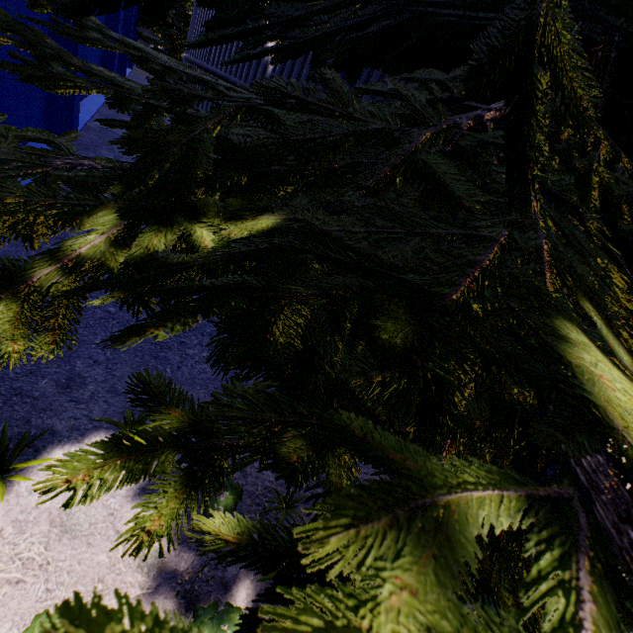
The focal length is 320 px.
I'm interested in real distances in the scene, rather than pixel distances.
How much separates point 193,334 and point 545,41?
4.00 meters

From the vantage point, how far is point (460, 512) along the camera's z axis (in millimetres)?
509

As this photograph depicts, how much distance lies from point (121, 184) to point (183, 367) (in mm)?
2380

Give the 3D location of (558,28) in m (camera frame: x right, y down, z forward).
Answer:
(0.80, -0.95, 1.05)

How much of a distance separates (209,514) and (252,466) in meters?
0.62

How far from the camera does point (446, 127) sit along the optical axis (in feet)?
7.94

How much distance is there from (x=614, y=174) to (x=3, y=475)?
4.28 metres

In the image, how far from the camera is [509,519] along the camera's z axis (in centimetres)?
52

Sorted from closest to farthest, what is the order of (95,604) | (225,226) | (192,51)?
(95,604) < (225,226) < (192,51)

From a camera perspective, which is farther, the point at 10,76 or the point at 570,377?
the point at 10,76

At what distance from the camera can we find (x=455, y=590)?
421mm

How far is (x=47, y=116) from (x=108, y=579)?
377 inches

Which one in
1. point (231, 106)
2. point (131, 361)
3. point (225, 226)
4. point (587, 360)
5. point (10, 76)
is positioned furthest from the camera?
point (10, 76)

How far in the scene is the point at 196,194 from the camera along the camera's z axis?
5.72 ft

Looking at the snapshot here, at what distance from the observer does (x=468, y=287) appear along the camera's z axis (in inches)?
49.4

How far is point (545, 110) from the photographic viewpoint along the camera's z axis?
105 cm

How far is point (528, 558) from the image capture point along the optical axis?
1506 mm

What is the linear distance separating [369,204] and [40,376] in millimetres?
3149

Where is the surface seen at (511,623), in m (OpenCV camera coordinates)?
(0.25, 0.39, 0.40)

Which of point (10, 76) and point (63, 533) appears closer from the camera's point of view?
point (63, 533)

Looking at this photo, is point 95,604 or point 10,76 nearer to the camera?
point 95,604

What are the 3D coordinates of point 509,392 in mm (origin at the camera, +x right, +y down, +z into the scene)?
(914, 358, 1496)

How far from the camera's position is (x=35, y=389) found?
2.68 meters
